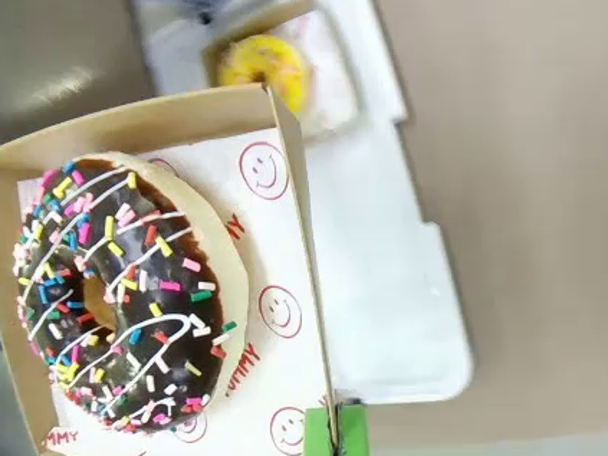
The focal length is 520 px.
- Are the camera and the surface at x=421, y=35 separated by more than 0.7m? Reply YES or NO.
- NO
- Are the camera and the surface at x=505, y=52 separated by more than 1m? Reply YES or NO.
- NO
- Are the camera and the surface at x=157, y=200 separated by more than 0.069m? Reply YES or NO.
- YES
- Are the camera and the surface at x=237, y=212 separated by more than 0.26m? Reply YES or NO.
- NO
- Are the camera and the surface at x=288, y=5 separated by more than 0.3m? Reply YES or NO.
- YES
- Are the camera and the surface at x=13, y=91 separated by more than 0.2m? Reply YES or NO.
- YES
